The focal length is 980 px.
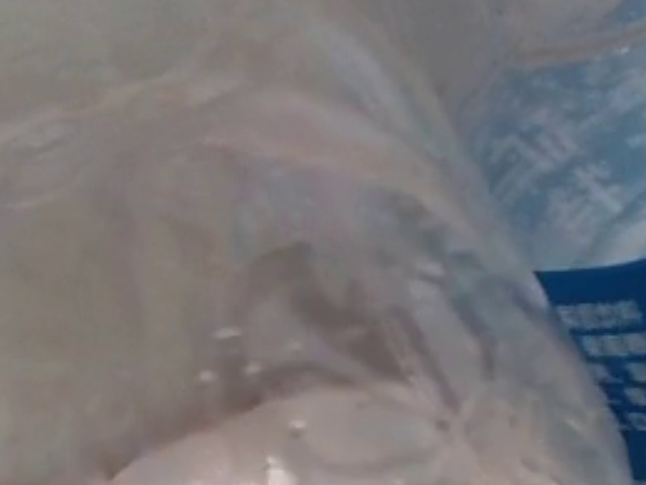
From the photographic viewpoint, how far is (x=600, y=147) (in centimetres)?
7.2

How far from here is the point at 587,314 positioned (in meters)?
0.078

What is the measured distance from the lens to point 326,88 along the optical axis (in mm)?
107

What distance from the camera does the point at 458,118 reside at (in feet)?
0.376

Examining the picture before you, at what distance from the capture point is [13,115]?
0.313ft

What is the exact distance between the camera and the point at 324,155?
0.103 meters

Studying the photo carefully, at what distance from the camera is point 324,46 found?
0.356 feet

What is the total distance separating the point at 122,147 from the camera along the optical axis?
0.321 feet
